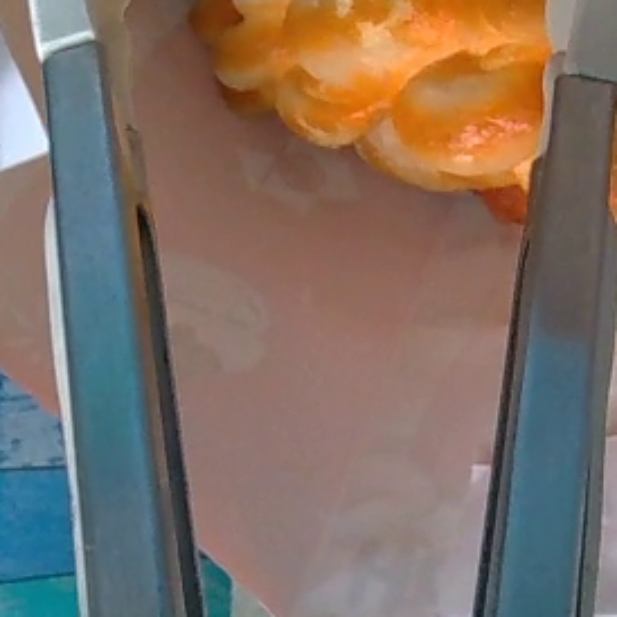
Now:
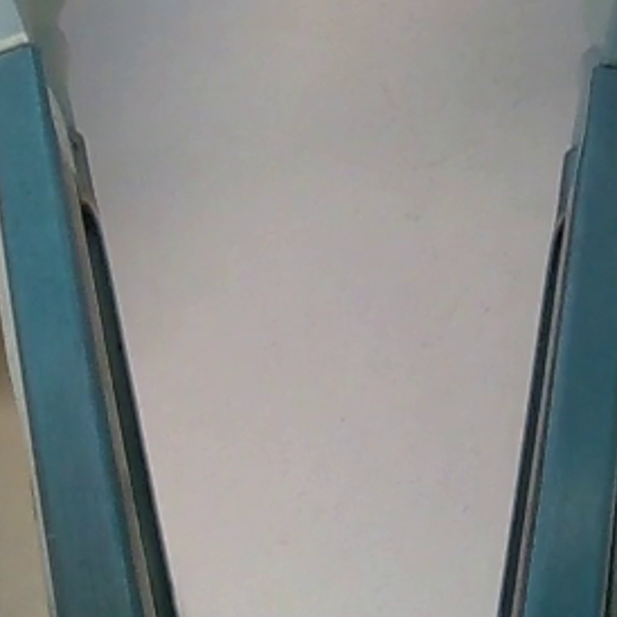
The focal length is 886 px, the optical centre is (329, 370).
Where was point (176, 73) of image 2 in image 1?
out of view
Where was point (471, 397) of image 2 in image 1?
out of view
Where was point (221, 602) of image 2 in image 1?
out of view
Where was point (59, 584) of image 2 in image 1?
on the gripper
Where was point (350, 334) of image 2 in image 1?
out of view
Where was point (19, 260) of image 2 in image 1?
moved
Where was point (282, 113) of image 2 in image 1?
out of view
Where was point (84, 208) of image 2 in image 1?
on the gripper
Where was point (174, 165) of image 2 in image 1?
out of view
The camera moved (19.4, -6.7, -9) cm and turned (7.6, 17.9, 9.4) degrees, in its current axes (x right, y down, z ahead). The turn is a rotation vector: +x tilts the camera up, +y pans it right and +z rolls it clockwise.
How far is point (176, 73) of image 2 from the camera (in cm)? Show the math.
In image 1: out of view, so can't triangulate
Estimated depth ≈ 26.4 cm
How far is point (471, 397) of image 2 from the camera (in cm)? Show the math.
In image 1: out of view, so can't triangulate
Estimated depth ≈ 20.1 cm
